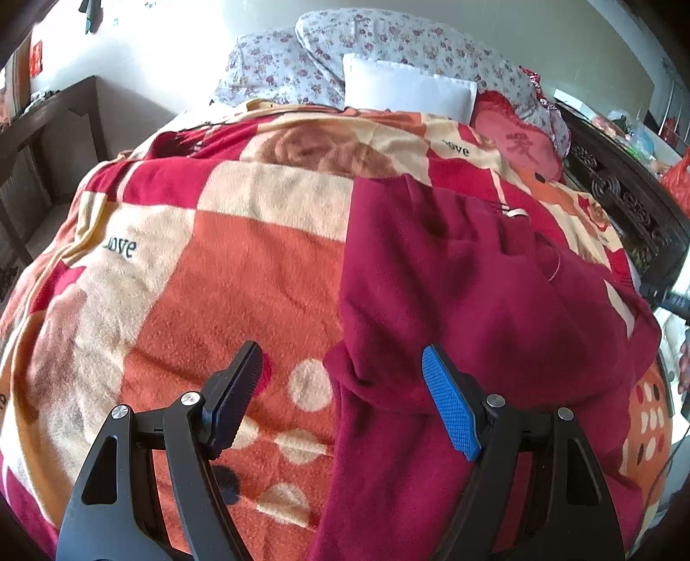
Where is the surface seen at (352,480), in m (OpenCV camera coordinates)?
(0.007, 0.113, 0.121)

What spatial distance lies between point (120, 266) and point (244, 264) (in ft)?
0.400

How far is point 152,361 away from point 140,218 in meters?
0.150

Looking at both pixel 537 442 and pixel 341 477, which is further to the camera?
pixel 341 477

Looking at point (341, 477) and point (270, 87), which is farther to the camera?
point (270, 87)

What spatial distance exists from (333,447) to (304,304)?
0.104m

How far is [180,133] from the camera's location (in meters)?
0.358

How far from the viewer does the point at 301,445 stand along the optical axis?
0.456ft

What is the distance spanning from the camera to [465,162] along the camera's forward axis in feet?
1.252

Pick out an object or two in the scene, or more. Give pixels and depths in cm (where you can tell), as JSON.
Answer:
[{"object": "pink heart cushion", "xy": [518, 143], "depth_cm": 61.5}, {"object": "white pillow", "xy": [406, 91], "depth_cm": 55.8}, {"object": "dark wooden bench", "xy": [39, 127]}, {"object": "dark red garment", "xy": [475, 281], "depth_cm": 17.6}]

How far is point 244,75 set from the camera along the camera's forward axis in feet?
1.931

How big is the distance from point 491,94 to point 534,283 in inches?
33.46

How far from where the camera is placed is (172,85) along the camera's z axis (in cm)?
79.3

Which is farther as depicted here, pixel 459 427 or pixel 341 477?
pixel 341 477

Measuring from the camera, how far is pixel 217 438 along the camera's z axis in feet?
0.202

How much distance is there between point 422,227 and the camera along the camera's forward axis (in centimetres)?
18.5

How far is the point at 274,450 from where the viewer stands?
136mm

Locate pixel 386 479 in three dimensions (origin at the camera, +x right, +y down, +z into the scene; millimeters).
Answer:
(26, 114, 121)
